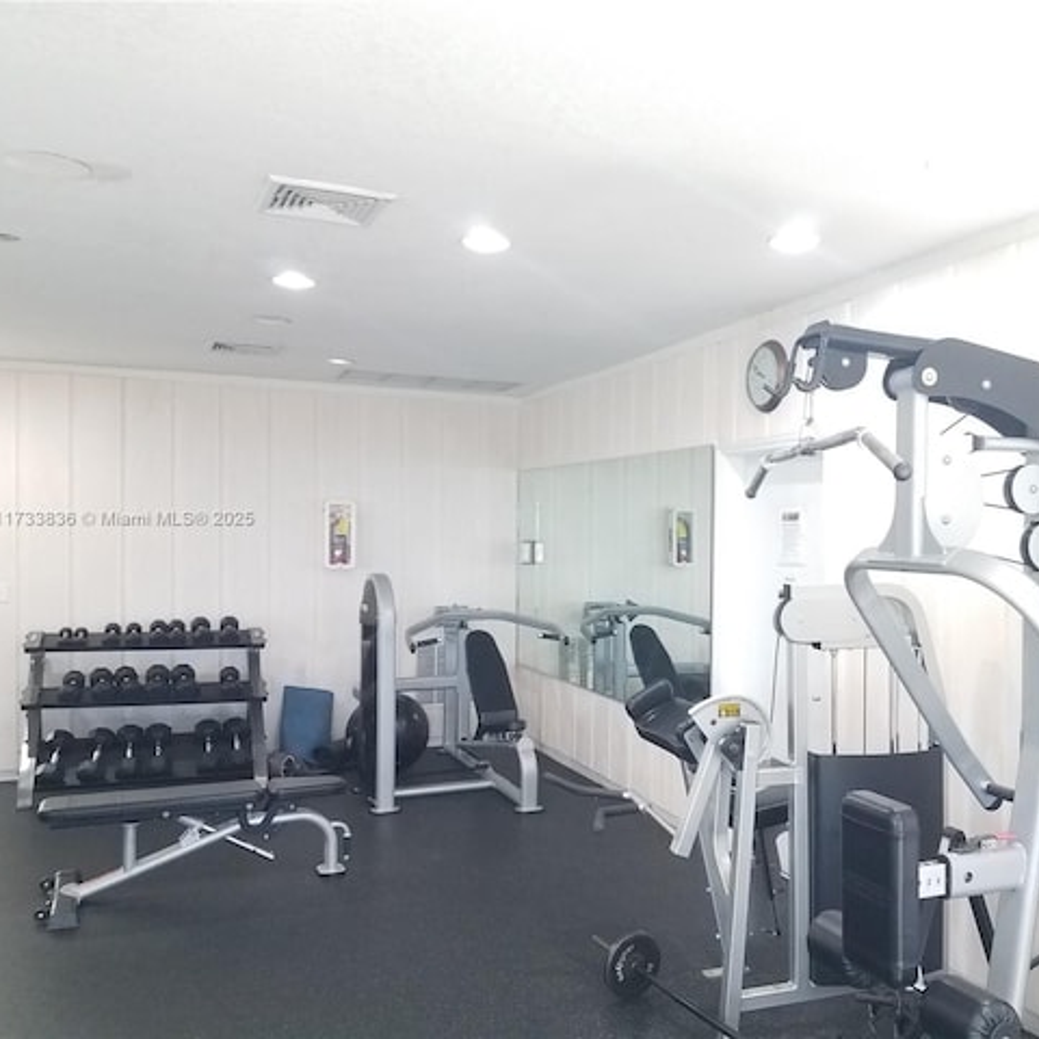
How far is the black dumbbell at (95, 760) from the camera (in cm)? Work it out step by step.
Endpoints: (103, 727), (88, 785)
Real span ≈ 27.9 cm
Span in pixels = sqrt((103 - 88)^2 + (785 - 727)^2) = 60 px
Focal length ≈ 990 px
Distance = focal length * real span / span in pixels = 990 * 27.9 / 60 = 460.4 cm
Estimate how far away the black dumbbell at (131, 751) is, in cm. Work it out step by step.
Endpoints: (132, 724), (130, 779)
Real span ≈ 27.2 cm
Span in pixels = sqrt((132 - 130)^2 + (779 - 724)^2) = 55 px
Distance = focal length * real span / span in pixels = 990 * 27.2 / 55 = 489.6 cm
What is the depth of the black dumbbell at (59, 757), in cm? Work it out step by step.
Endpoints: (57, 729), (57, 784)
Real span ≈ 26.7 cm
Span in pixels = 784 - 729 = 55 px
Distance = focal length * real span / span in pixels = 990 * 26.7 / 55 = 480.6 cm
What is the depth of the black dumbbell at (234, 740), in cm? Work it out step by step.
Endpoints: (235, 717), (238, 768)
Real span ≈ 27.8 cm
Span in pixels = sqrt((238 - 235)^2 + (768 - 717)^2) = 51 px
Distance = focal length * real span / span in pixels = 990 * 27.8 / 51 = 539.6 cm
